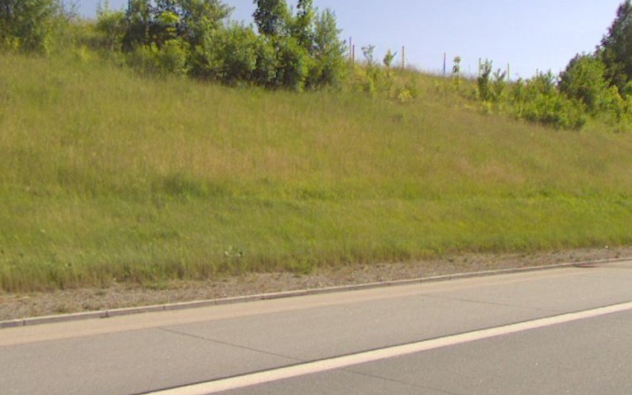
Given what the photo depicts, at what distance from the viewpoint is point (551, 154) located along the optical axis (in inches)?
1227

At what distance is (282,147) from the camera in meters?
21.5

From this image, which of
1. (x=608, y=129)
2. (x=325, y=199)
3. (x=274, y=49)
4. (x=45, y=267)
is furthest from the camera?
(x=608, y=129)

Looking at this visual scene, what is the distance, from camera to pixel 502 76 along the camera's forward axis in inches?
1681

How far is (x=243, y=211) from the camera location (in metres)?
16.2

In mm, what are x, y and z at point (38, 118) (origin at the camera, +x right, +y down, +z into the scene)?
(-5965, -1641, 16884)

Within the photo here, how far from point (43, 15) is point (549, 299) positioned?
1663cm

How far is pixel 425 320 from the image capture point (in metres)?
9.82

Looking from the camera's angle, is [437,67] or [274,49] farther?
[437,67]

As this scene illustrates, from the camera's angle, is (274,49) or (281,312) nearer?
(281,312)

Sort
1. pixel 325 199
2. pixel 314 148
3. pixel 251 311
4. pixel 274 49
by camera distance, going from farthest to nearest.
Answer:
pixel 274 49
pixel 314 148
pixel 325 199
pixel 251 311

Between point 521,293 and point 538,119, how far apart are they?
30.1 meters

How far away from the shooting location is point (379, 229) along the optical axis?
59.8ft

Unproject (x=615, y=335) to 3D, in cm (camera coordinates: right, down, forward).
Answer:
(313, 140, 911)

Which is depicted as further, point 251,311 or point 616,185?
point 616,185

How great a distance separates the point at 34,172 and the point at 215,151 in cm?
547

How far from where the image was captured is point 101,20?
26703mm

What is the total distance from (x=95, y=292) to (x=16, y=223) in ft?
6.77

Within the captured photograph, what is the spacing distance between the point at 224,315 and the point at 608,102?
45.7 metres

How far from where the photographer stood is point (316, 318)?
9.74 metres

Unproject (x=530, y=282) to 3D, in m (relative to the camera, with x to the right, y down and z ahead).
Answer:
(3.59, 1.38, 14.37)

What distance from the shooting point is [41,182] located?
14120mm

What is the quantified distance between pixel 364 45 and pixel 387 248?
21043 millimetres
